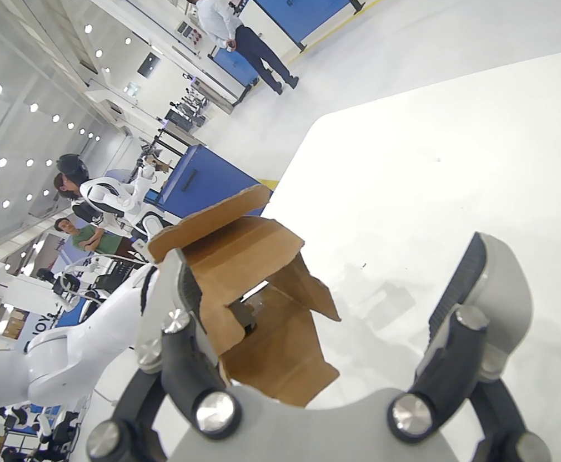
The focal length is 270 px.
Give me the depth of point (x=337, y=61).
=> Depth: 288.9 cm.
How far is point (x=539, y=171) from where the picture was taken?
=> Looks like 27.8 cm.
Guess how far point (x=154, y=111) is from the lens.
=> Depth: 574.0 cm.
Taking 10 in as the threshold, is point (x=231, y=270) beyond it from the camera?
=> no
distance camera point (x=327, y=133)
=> It's about 75.0 cm away.
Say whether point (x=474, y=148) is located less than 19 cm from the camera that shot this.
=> no
